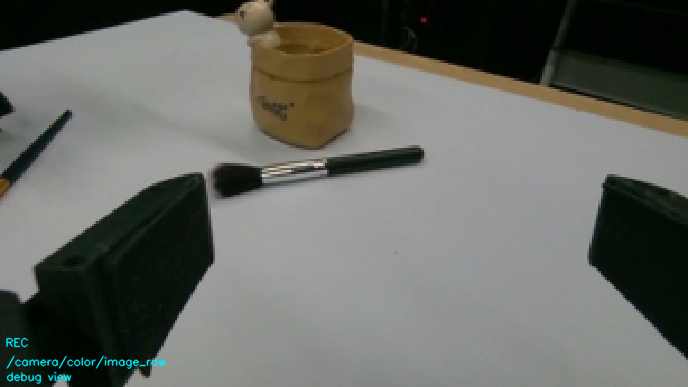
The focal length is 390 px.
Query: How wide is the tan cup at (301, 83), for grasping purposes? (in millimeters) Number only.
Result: 77
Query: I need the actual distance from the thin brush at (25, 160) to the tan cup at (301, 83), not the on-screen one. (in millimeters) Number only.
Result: 208
